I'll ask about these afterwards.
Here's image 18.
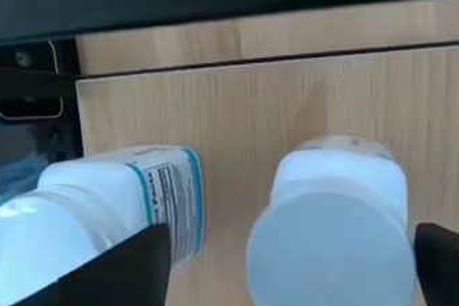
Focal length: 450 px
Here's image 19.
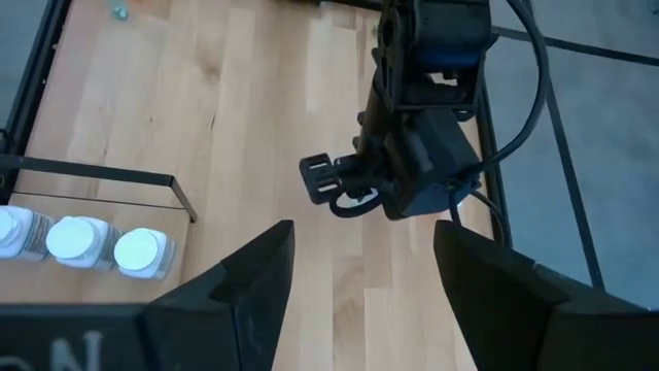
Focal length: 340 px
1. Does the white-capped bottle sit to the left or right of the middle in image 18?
right
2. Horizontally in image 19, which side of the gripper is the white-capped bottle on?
left
